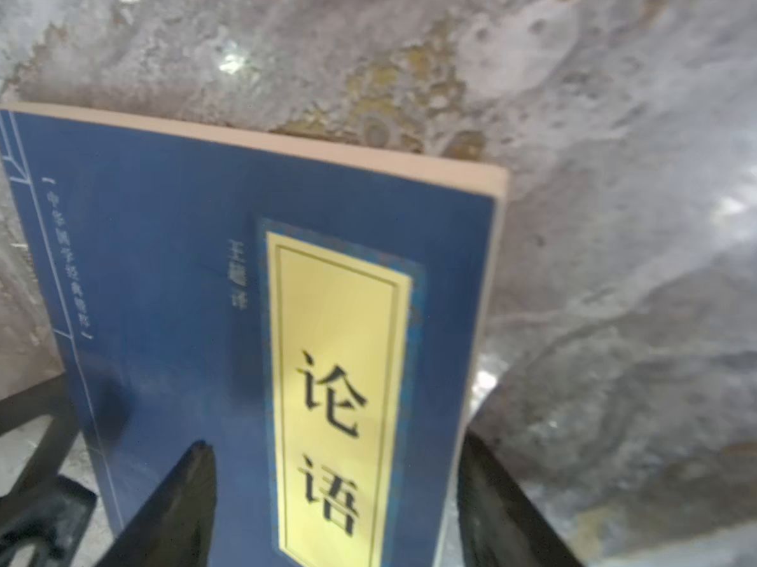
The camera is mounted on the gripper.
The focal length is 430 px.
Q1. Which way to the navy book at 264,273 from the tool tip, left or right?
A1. To reach the navy book at 264,273, the hand has to go left.

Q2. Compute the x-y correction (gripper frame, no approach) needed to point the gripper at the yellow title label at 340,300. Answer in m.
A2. In the gripper frame, pointing the fingers straight at the yellow title label at 340,300 calls for a shift of 0.001 meters left and 0.038 meters up.

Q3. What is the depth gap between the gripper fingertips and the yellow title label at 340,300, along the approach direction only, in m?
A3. Depth-wise, along the approach, the yellow title label at 340,300 lies in front of the fingers by 0.005 meters.

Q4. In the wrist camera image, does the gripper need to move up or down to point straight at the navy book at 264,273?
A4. Judging by the wrist camera, the tool tip reaches alignment with the navy book at 264,273 by moving up.

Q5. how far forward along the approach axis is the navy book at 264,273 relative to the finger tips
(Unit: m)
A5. In the gripper's forward direction, the gap from the tips to the navy book at 264,273 measures 0.014 meters.

